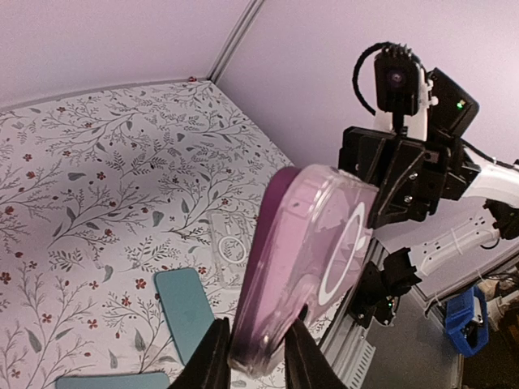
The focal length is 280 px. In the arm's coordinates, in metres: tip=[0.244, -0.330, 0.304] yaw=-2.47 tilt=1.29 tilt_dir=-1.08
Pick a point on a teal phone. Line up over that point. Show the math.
Teal phone: pixel (190, 318)
Where the gripper would land: (257, 330)
Offset right in the picture ~ 0.064 m (as if seen from straight overhead; perspective puts the point's pixel left of the landing spot)
Offset up in the picture ~ 0.098 m
Picture right, in the arm's axes = (cos(yaw), sin(yaw)) = (cos(-2.47), sin(-2.47)) = (-0.783, -0.622)
Picture up, in the arm's axes = (-sin(yaw), cos(yaw)) = (0.622, -0.783)
Move = offset right * picture right + offset up * picture up = 0.064 * (-0.783, -0.622) + 0.098 * (0.622, -0.783) = (0.011, -0.117) m
Target = tip + move = (0.244, -0.330) + (0.011, -0.117) = (0.255, -0.447) m
Distance to move = sqrt(0.011**2 + (-0.117)**2) = 0.118 m
Lined up to begin with (within 0.02 m)? 0.118 >= 0.02, so no
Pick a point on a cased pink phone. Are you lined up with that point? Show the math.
Cased pink phone: pixel (316, 192)
Where the gripper would land: (257, 330)
Offset right in the picture ~ -0.011 m (as if seen from straight overhead; perspective puts the point's pixel right of the landing spot)
Offset up in the picture ~ 0.025 m
Picture right, in the arm's axes = (cos(yaw), sin(yaw)) = (cos(-2.47), sin(-2.47)) = (-0.783, -0.622)
Picture up, in the arm's axes = (-sin(yaw), cos(yaw)) = (0.622, -0.783)
Move = offset right * picture right + offset up * picture up = -0.011 * (-0.783, -0.622) + 0.025 * (0.622, -0.783) = (0.024, -0.013) m
Target = tip + move = (0.244, -0.330) + (0.024, -0.013) = (0.268, -0.343) m
Distance to move = sqrt(0.024**2 + (-0.013)**2) = 0.027 m
Lined up (within 0.02 m)? 0.027 >= 0.02, so no
